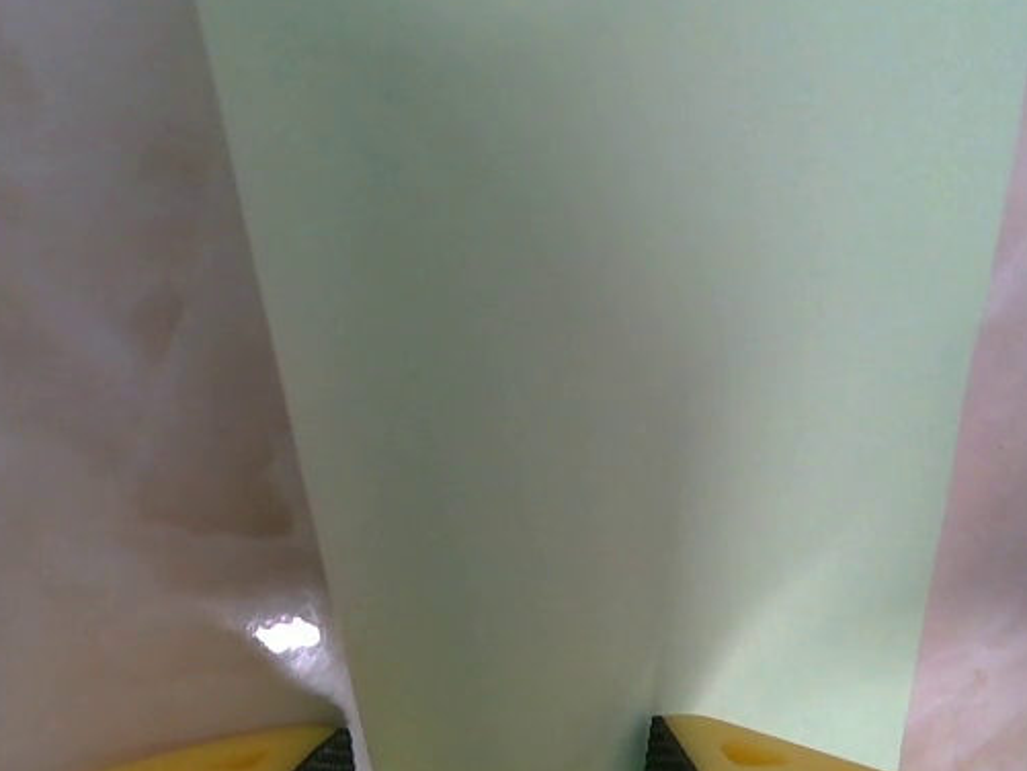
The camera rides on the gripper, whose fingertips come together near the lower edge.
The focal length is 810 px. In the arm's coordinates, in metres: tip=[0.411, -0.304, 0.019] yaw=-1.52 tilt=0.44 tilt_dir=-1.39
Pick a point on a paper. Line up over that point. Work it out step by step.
Paper: at (624, 238)
Spot straight below the gripper: (475, 726)
Error right in the image ≈ 0.016 m
Error up in the image ≈ 0.056 m
Image right, in the arm's axes = (cos(yaw), sin(yaw)) = (cos(-1.52), sin(-1.52)) = (0.051, -0.999)
Image up, in the arm's axes = (-sin(yaw), cos(yaw)) = (0.999, 0.051)
Move = error right · image right + error up · image up = 0.016 · (0.051, -0.999) + 0.056 · (0.999, 0.051) = (0.057, -0.013) m
Target = tip + move = (0.411, -0.304) + (0.057, -0.013) = (0.468, -0.317) m
Length of the move = √(0.057² + (-0.013)²) = 0.058 m
Lined up already (within 0.02 m)? 0.058 ≥ 0.02, so no
